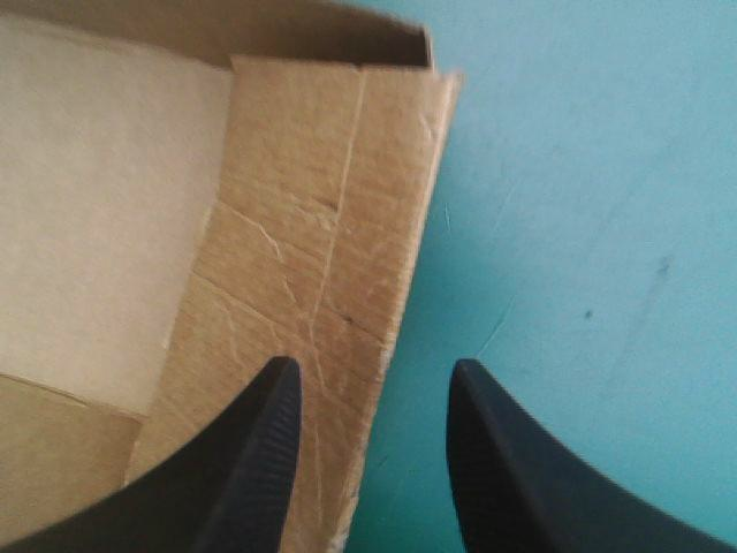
Input: How much up-down offset separates the brown box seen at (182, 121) from the TCP's approach line in the tool frame, in mm? Answer in a sentence.
Output: Moving 37 millimetres up aligns it.
